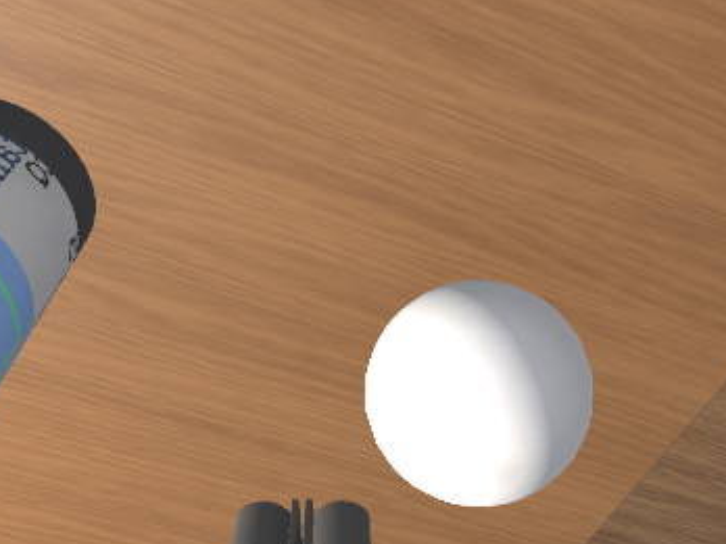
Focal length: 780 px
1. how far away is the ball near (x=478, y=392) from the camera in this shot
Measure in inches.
6.5
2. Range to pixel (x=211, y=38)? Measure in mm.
179
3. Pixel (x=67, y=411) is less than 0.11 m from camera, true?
no
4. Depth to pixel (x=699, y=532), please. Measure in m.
1.607
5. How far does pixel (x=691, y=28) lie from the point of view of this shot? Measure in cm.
17.6
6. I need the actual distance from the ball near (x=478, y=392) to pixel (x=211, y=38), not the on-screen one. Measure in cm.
9.8
